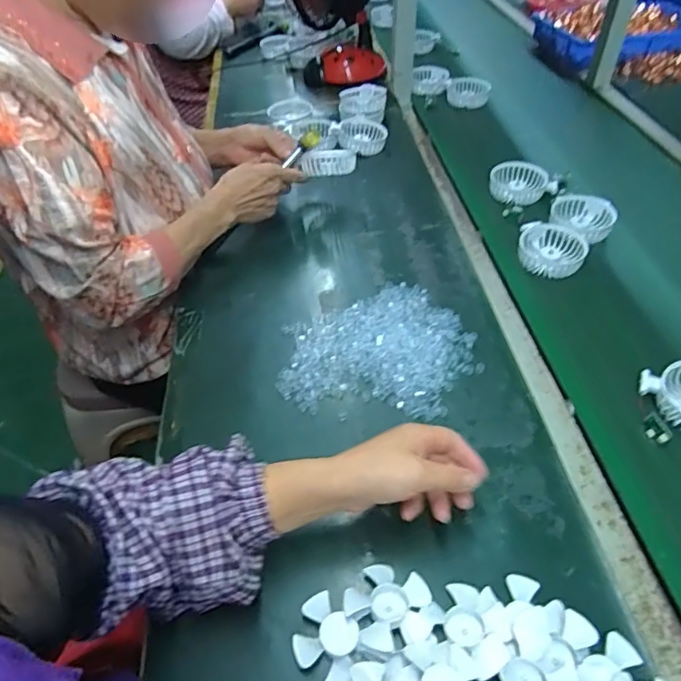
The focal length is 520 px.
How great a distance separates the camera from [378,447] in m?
0.430

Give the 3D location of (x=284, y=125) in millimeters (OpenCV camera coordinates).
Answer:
(-110, -427, 1028)

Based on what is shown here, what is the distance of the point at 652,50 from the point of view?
1.282m

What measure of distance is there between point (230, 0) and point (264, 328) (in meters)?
1.400

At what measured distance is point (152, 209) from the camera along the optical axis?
2.240 feet

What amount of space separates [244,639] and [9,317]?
1879 mm

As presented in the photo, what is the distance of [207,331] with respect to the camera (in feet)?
2.229

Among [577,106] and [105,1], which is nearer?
[105,1]

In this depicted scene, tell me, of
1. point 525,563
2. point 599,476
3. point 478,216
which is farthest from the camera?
point 478,216

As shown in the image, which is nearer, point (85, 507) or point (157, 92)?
point (85, 507)

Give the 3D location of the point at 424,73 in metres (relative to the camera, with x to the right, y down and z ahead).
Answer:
(0.198, -0.633, 1.229)

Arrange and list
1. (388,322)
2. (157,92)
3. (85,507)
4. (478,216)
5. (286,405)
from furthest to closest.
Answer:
1. (478,216)
2. (157,92)
3. (388,322)
4. (286,405)
5. (85,507)

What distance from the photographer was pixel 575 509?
489mm

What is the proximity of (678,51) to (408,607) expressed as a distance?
1485mm

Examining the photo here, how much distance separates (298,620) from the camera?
42.7 cm

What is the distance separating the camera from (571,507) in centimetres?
48.9

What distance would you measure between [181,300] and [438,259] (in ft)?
1.243

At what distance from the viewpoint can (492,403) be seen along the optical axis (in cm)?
57.2

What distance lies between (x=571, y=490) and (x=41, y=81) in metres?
0.676

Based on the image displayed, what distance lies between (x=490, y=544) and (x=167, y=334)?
0.544 meters

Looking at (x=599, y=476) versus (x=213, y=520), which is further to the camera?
(x=599, y=476)

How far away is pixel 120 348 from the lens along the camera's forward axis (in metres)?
0.785

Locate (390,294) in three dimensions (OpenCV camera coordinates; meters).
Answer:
(0.067, -0.061, 0.694)
